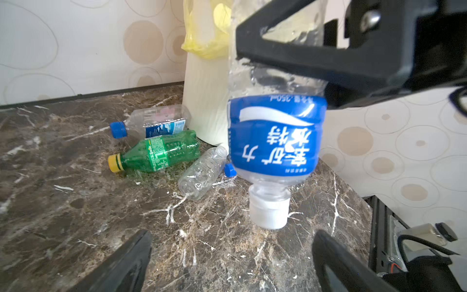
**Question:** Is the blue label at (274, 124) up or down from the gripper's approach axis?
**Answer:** For pointing at the blue label at (274, 124), the required vertical shift in gripper coordinates is up.

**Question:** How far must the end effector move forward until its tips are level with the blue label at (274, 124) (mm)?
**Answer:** 29 mm along the approach axis.

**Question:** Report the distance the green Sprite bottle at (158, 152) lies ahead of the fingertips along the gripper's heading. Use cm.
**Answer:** About 20.4 cm.

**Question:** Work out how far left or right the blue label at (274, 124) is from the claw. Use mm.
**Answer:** Around 26 mm right.

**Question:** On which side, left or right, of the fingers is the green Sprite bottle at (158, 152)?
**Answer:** Looks like left.

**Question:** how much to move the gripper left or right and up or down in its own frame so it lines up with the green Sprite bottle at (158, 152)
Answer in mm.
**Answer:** The gripper should go 132 mm left and 58 mm down.

